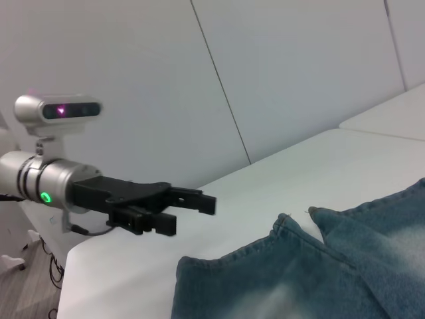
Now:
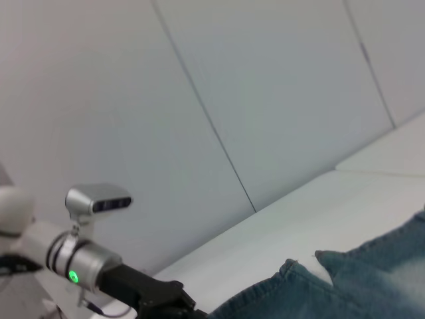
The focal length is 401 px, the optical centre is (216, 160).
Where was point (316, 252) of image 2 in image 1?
[310, 208]
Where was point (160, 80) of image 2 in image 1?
[162, 11]
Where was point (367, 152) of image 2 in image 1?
[374, 113]
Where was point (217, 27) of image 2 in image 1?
out of view
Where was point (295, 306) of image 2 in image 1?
[282, 261]
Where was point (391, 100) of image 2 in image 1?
[407, 60]
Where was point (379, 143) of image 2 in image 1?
[388, 104]
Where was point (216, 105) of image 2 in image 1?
[220, 45]
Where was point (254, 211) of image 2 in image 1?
[249, 162]
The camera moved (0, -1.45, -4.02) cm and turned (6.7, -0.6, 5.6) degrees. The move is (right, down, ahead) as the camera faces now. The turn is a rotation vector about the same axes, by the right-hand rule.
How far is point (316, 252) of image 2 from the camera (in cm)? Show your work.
Same point in image 1: (310, 208)
Lens distortion: small
Corrected for the turn = (310, 208) rotated by (-6.7, 0.6, -5.6) degrees = (323, 247)
Parallax in x = 323 - 316 = 7 px, too small to triangulate
Depth ≈ 55.0 cm
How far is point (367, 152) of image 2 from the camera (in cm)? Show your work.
Same point in image 1: (374, 113)
Lens distortion: small
Corrected for the turn = (374, 113) rotated by (-6.7, 0.6, -5.6) degrees = (374, 145)
Parallax in x = 374 - 367 = 7 px, too small to triangulate
Depth ≈ 90.2 cm
